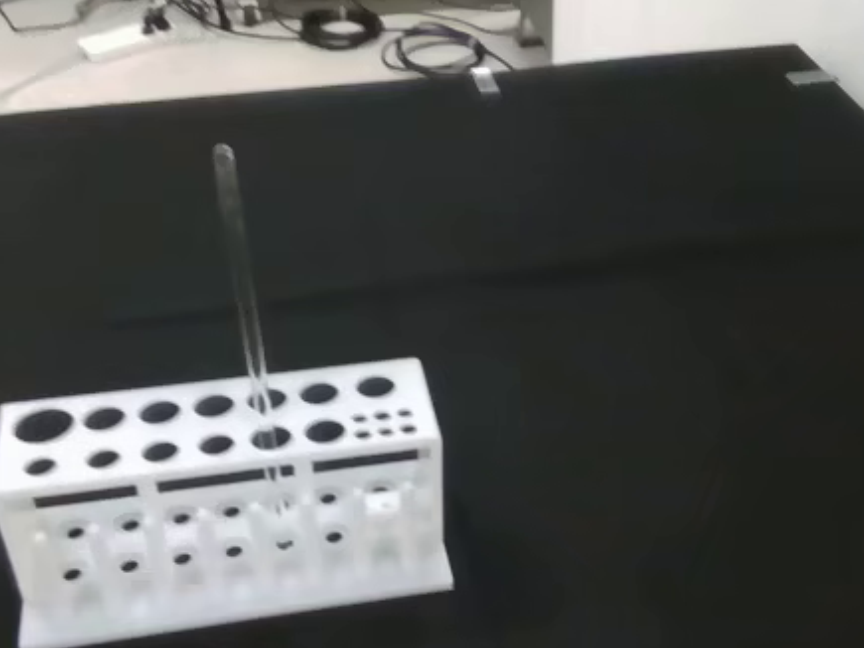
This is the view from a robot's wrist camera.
Along the camera's viewing axis, the white test tube rack at (219, 495) is 0.644 meters out.
The true length of the white test tube rack at (219, 495), not its pixel size, is 0.229 meters.
From the image, the width of the white test tube rack at (219, 495) is estimated at 0.131 meters.
